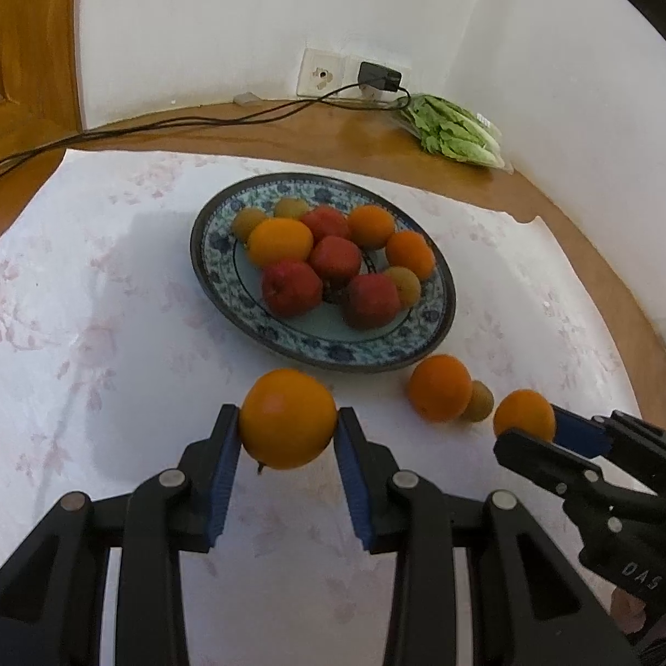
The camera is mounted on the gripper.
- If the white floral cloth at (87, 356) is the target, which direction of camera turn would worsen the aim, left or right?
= right
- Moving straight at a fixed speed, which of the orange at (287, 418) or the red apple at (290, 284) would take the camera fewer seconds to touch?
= the orange
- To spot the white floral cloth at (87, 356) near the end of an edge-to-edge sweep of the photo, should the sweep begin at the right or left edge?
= right
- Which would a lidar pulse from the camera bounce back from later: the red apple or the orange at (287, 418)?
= the red apple
